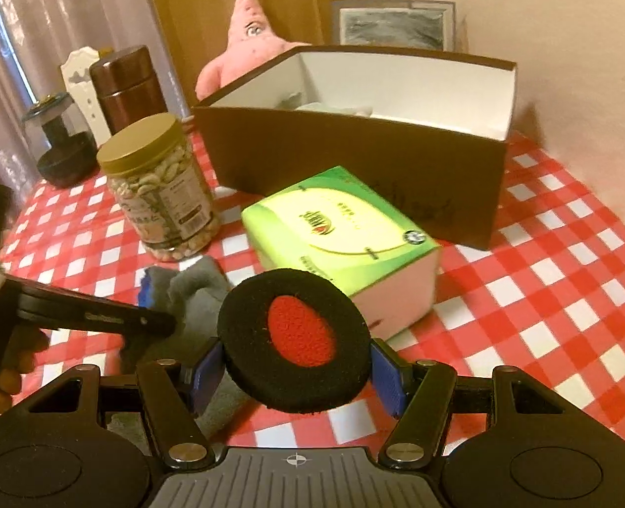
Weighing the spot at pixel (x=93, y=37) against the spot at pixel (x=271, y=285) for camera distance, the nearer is the spot at pixel (x=271, y=285).
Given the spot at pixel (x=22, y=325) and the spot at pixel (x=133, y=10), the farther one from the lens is the spot at pixel (x=133, y=10).
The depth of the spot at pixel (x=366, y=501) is 1.8 inches.
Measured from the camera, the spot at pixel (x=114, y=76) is 18.9 inches away.
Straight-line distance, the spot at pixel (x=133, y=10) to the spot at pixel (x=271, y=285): 60.8 inches.
